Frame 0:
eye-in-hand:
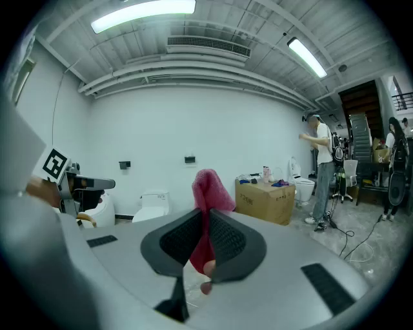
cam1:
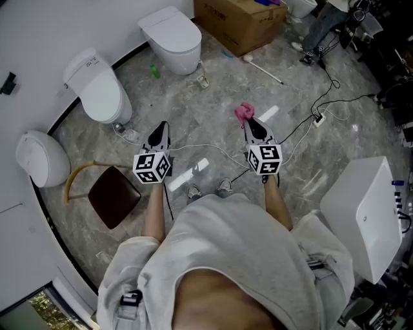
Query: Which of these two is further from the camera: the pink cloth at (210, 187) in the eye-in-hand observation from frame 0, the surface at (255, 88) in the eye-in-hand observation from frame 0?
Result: surface at (255, 88) in the eye-in-hand observation from frame 0
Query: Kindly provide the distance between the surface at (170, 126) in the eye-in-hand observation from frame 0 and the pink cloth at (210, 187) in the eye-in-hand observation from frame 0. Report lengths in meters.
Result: 1.55
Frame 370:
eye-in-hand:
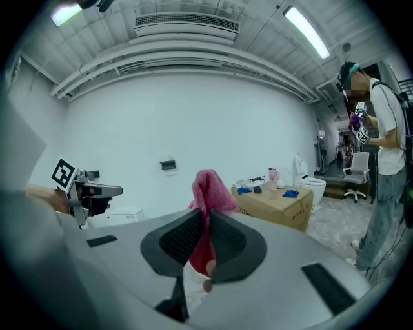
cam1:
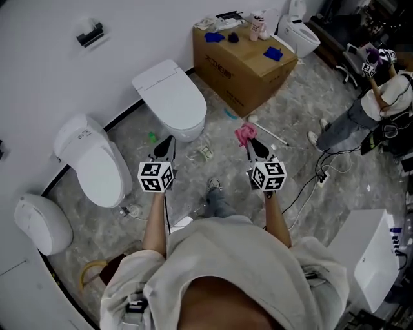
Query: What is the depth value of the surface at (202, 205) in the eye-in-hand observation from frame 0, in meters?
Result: 0.10
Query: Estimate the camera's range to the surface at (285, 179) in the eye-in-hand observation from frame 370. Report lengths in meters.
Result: 1.29
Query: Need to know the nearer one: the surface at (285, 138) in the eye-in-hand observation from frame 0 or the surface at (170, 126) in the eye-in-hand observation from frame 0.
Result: surface at (170, 126) in the eye-in-hand observation from frame 0
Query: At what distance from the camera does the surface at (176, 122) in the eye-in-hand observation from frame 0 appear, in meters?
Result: 1.43
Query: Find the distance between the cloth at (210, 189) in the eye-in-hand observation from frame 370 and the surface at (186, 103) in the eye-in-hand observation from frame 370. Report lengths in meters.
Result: 1.31
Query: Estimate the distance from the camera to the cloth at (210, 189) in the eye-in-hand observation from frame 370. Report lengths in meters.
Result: 0.11
